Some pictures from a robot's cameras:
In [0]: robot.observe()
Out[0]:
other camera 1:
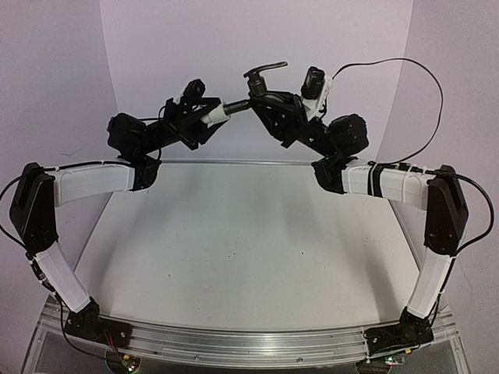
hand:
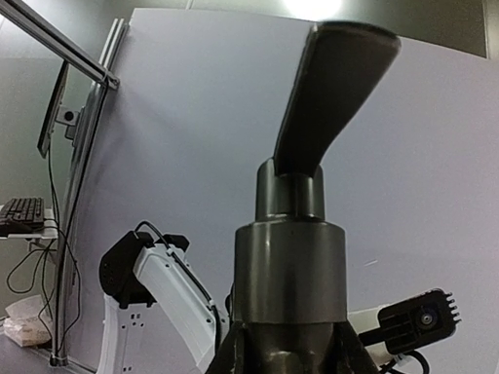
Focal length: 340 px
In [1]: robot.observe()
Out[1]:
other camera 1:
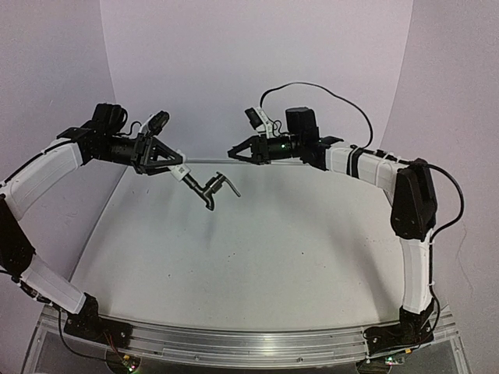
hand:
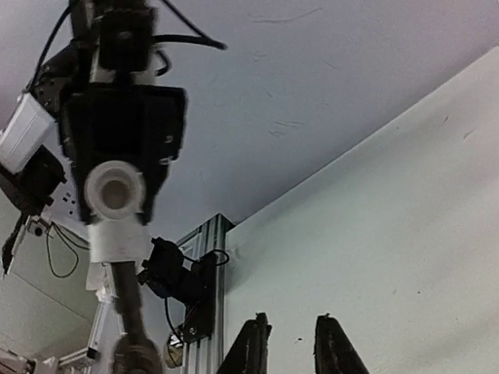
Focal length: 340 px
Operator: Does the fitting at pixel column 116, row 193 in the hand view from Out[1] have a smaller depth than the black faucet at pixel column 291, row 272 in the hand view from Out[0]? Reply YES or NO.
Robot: NO
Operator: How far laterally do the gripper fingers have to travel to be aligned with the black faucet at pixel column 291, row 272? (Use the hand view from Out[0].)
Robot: left: 0.2 cm
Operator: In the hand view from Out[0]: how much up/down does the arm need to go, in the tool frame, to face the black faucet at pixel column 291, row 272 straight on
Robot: up: 3.3 cm
